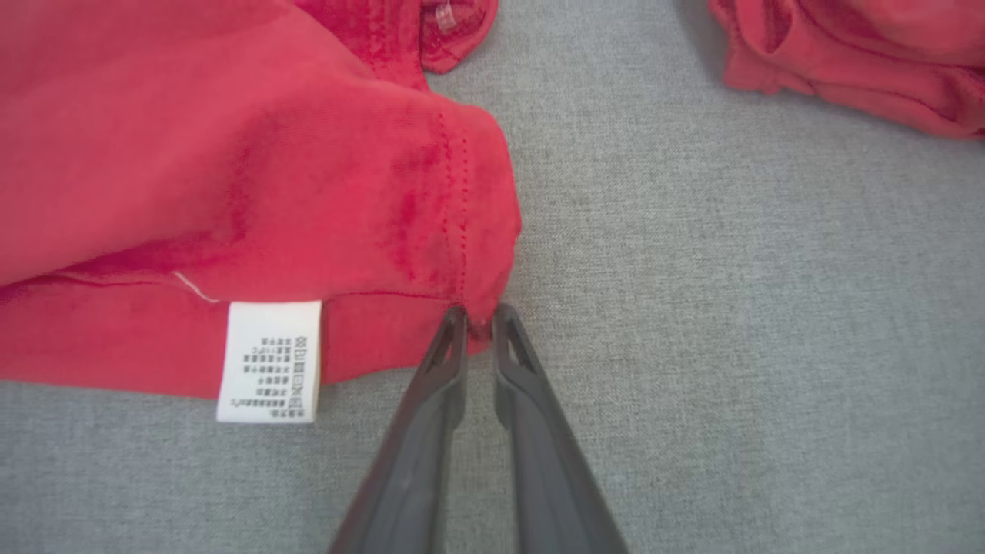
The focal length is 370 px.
The physical width of the white care label comes out to 1.1 inches.
The depth of the red hem is 4.0 inches.
The estimated depth of the white care label from the camera is 4.0 inches.
